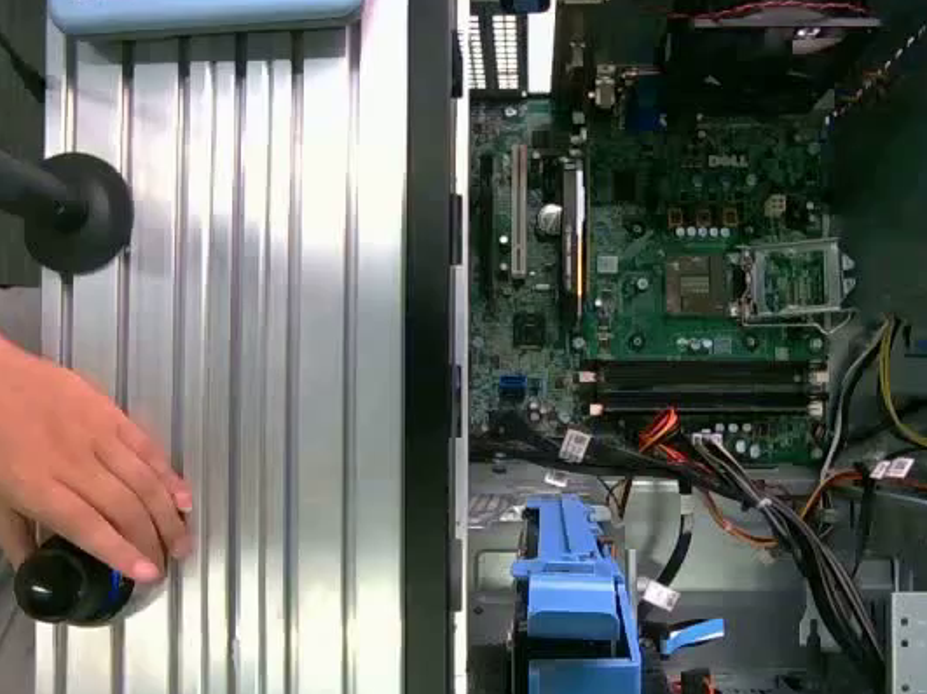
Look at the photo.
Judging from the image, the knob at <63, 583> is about 63 mm long.
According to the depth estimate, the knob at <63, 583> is 417 mm from the camera.
